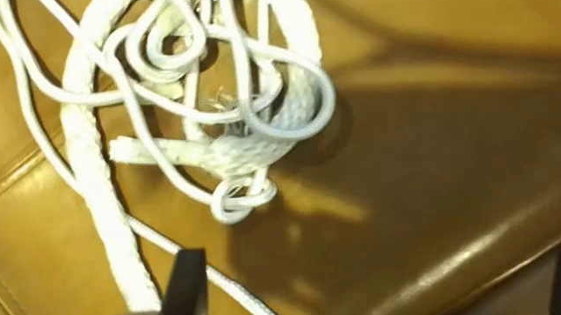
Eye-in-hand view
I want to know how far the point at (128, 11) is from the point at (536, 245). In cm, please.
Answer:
25.1 cm
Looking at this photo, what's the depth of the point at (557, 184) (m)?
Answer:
0.327 m
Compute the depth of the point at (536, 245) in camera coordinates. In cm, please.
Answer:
32.9 cm
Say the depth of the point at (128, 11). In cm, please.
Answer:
35.7 cm
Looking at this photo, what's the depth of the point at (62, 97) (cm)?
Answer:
35.0 cm
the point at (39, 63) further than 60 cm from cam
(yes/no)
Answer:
No
